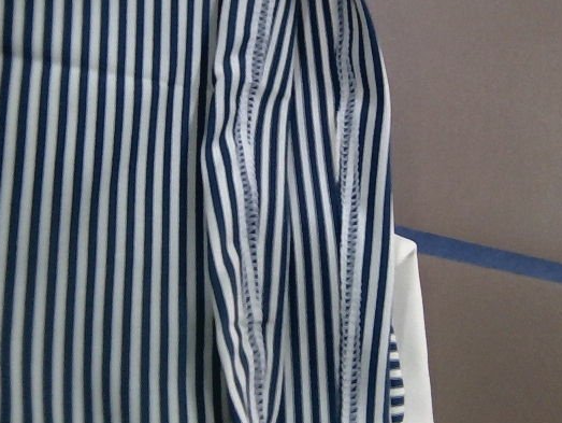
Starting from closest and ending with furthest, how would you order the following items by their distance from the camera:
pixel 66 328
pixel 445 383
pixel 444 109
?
pixel 66 328
pixel 445 383
pixel 444 109

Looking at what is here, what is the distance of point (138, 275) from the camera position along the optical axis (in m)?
0.17

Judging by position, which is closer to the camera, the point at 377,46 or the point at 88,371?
the point at 88,371

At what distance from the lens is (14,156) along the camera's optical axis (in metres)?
0.16

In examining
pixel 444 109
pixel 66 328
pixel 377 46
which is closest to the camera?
pixel 66 328

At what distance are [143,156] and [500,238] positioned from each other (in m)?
0.17

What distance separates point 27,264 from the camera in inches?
6.14

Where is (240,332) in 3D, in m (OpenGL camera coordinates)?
(-0.014, -0.040, -0.167)

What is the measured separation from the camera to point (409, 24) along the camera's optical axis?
23.7 cm

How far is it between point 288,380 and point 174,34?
5.14 inches

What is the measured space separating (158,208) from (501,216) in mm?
163

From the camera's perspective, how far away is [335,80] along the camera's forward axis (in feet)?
0.64

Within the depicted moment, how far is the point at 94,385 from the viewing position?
0.16m

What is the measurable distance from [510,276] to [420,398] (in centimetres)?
7.8

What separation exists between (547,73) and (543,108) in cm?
2.1

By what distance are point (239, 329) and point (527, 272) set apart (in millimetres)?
151

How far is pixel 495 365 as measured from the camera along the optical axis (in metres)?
0.23

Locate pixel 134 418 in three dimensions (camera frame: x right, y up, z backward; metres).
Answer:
(-0.046, -0.065, -0.158)

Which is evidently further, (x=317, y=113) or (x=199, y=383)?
(x=317, y=113)

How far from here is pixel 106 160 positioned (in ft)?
0.55

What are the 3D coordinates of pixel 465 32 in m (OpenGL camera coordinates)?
(0.093, 0.090, -0.249)

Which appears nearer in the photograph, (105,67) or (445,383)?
(105,67)

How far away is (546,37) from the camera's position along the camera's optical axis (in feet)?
0.88
